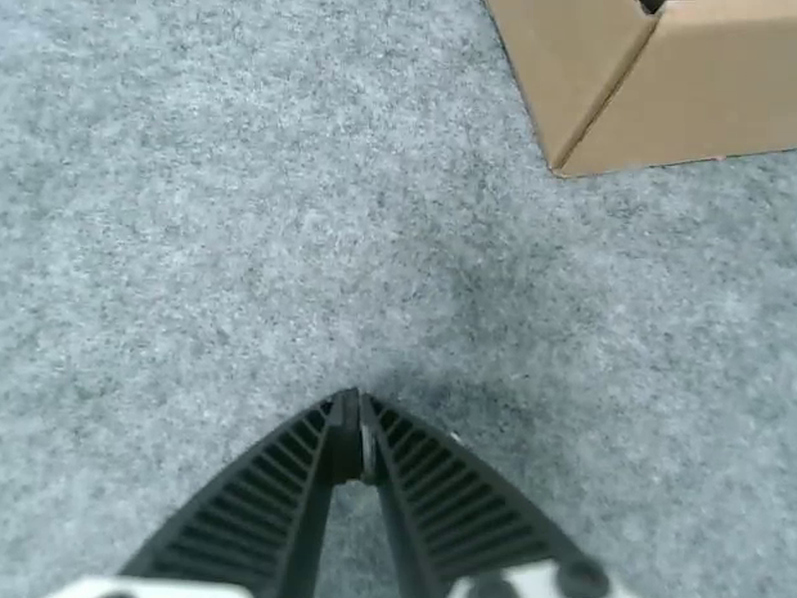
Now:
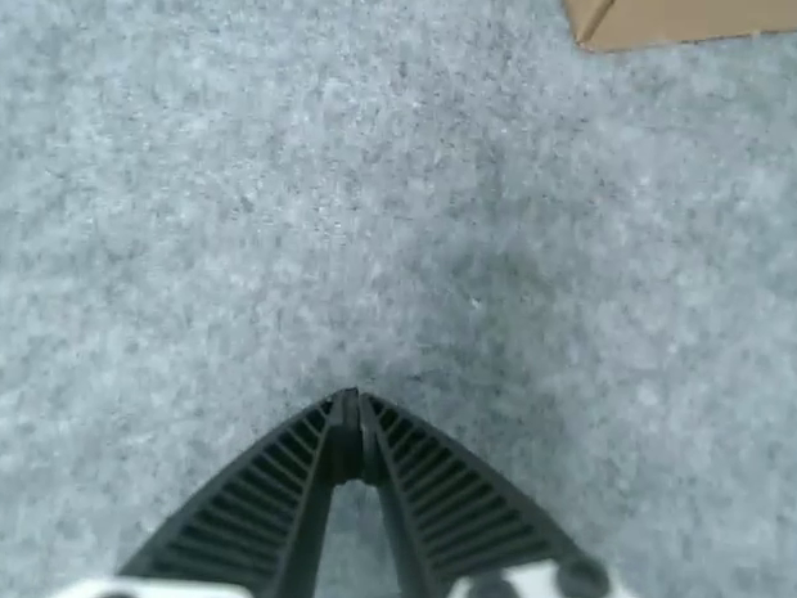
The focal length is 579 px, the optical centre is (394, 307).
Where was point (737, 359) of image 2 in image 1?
[720, 489]
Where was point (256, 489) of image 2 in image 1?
on the gripper
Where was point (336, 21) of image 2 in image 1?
[316, 150]
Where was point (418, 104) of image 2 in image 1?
[396, 231]
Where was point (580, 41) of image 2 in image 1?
[553, 168]
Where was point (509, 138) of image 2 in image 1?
[486, 263]
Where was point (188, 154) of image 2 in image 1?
[164, 284]
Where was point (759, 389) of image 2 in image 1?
[743, 520]
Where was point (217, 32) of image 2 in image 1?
[199, 161]
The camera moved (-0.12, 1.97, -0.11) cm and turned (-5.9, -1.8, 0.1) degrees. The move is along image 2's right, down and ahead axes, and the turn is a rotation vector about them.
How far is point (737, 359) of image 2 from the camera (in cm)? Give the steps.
Same point in image 1: (720, 489)
Lens distortion: small
Without the rotation = (720, 489) rotated by (5.9, 1.8, -0.1) degrees = (736, 427)
Shift in y = 427 - 359 = 68 px
Pixels from centre = 427 - 307 = 120 px
Depth = (focal length * move down - pixels from centre * move ahead) / shift = (579 * 1.97 - 120 * (-0.11)) / 68 = (1140.63 - (-13.2)) / 68 = 1153.83 / 68 = 17.0 cm
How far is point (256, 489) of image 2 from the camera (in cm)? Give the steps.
Same point in image 1: it moves with the camera, so can't triangulate
Depth ~ 9.7 cm
